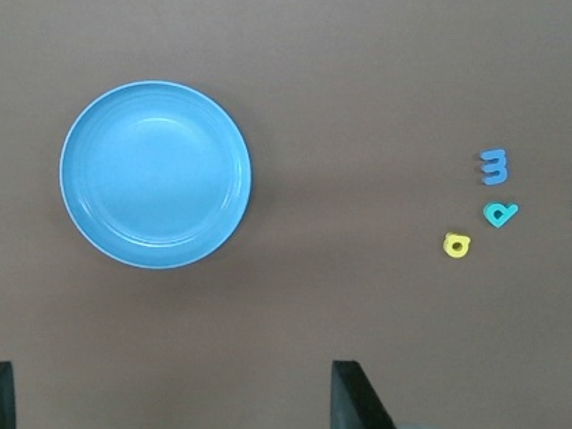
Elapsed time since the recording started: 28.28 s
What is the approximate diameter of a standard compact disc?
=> About 12 centimetres
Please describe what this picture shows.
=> The picture shows a plate and three small letter-like pieces lying on a plain brownish-grey surface, with dark gripper parts visible at the bottom edge.
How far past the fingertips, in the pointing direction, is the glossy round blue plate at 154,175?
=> 41.3 centimetres.
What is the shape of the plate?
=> The plate is round.
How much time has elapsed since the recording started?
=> The elapsed time is 28.28 s.
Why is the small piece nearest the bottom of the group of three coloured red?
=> That small piece is yellow, not red.
